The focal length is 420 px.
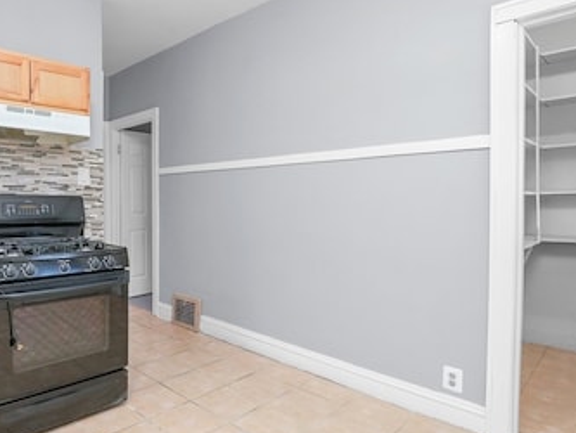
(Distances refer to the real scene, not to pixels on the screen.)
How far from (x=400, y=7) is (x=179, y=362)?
2668mm

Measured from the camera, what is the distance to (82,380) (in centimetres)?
209

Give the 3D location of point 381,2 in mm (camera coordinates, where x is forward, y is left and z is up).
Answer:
(2624, -517, 1284)

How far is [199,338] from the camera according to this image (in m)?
3.49

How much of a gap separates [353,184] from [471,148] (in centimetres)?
66

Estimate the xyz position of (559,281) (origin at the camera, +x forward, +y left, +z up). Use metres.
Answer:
(3.92, -1.99, -0.47)

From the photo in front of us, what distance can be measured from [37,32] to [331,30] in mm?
1919

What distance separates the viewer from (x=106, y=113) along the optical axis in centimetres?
447

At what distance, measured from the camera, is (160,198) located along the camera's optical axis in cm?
398

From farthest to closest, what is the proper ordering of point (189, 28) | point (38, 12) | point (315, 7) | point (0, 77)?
point (189, 28) > point (315, 7) > point (38, 12) > point (0, 77)

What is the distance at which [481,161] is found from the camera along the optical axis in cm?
237

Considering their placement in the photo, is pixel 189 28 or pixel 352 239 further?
pixel 189 28

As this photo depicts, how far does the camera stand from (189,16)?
3218mm

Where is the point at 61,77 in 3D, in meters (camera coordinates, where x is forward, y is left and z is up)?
(2.22, 1.35, 0.84)

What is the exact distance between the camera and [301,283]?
10.0 feet

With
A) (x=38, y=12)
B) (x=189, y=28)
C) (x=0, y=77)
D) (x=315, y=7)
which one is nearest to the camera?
(x=0, y=77)

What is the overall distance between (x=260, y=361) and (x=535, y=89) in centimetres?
260

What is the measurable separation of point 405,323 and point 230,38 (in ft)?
7.95

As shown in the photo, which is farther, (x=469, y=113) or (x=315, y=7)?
(x=315, y=7)

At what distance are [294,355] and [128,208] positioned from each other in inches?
103

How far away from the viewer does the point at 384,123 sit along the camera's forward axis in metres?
2.66

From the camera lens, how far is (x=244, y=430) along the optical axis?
7.29 feet

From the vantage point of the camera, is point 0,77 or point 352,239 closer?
point 0,77
